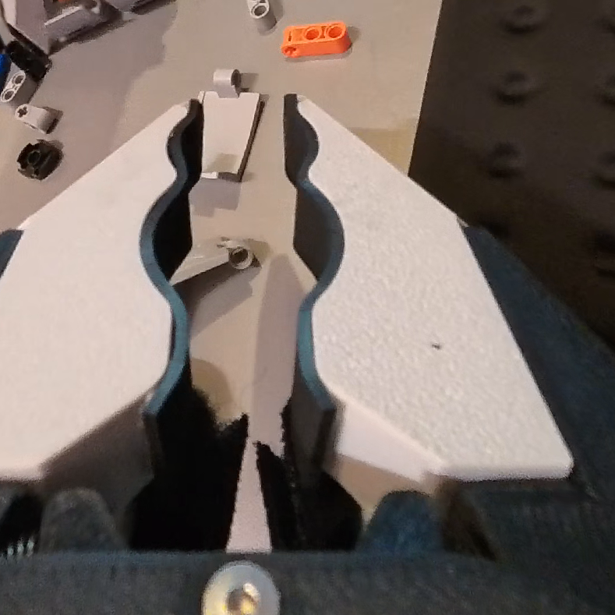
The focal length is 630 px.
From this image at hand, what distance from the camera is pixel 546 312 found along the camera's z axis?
0.085 meters

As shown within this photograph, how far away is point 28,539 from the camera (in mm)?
66

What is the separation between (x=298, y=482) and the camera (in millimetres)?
172

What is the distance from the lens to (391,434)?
0.234ft
